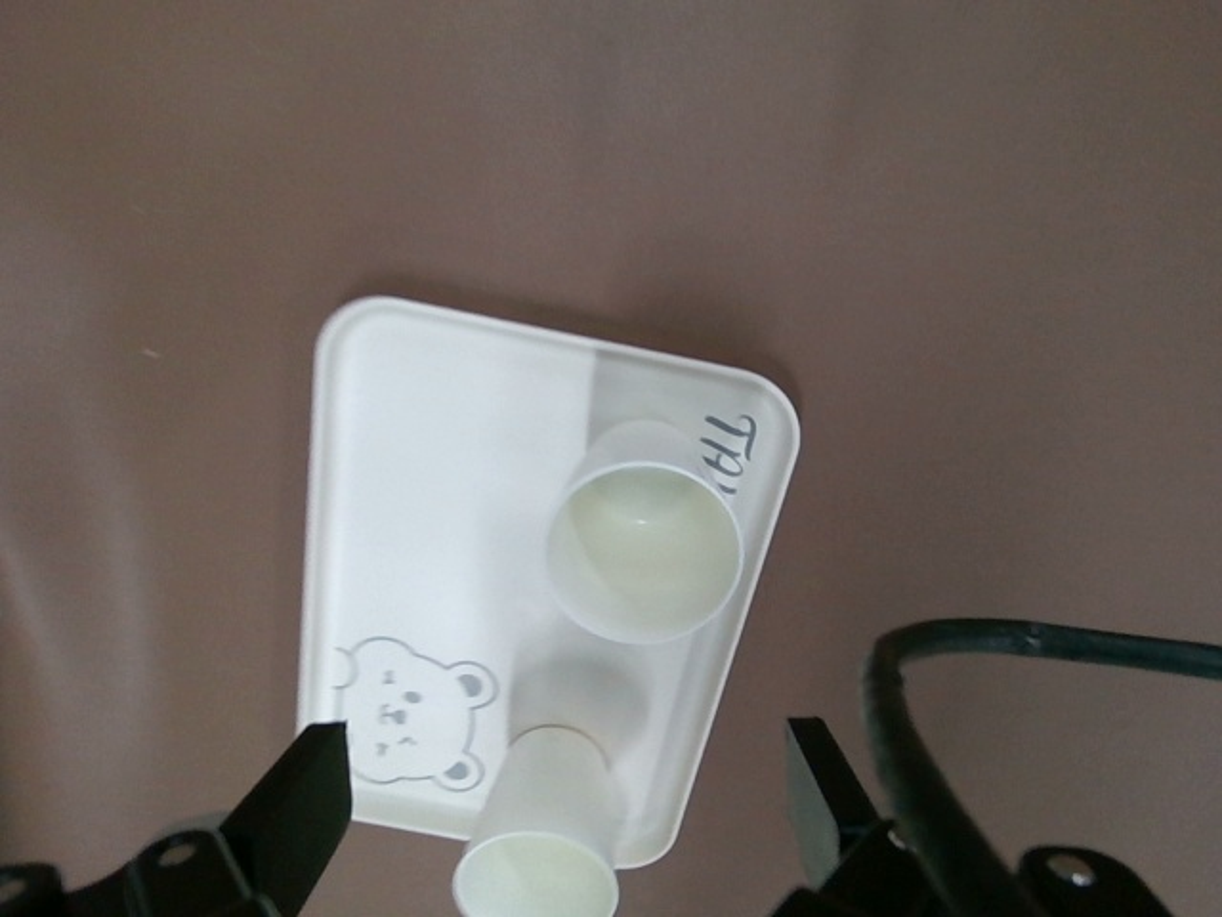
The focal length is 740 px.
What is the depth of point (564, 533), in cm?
28.8
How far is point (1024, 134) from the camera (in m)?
0.29
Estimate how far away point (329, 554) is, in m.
0.38
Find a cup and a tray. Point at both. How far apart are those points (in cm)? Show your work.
Cup: pixel (642, 535), depth ≈ 35.7 cm
Tray: pixel (455, 419), depth ≈ 34.4 cm
Difference across the image ≈ 10.3 cm
Depth difference = 35.7 − 34.4 = 1.3 cm
Total distance = √(difference across the image² + depth difference²) = √(10.3² + 1.3²) = 10.4 cm
